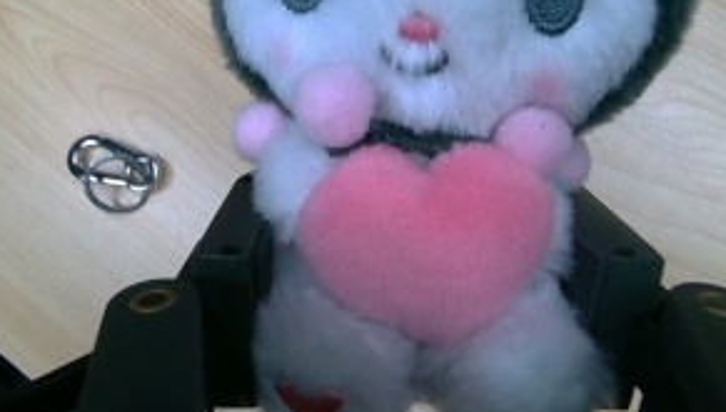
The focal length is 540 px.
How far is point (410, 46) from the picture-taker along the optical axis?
6.8cm

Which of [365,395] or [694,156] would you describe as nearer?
[365,395]

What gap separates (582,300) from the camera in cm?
7.9

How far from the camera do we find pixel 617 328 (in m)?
0.08

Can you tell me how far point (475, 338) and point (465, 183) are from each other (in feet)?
0.07

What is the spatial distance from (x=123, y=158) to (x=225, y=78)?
6.3 centimetres

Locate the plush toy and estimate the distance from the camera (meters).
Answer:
(430,138), 0.074 meters

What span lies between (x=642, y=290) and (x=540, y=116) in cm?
2.8

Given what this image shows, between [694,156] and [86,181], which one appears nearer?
[694,156]

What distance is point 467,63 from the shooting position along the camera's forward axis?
0.07m

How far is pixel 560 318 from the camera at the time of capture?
0.07 meters

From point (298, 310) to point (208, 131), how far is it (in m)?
0.20

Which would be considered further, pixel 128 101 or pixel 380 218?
pixel 128 101

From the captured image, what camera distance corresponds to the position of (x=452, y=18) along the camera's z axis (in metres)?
0.07

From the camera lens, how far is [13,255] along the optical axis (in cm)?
27.2

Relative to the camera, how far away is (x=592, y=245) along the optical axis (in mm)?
78

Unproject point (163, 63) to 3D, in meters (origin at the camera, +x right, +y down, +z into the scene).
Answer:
(-0.098, -0.070, 0.264)

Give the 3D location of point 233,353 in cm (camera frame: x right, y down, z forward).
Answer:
(-1.8, 2.1, 7.7)
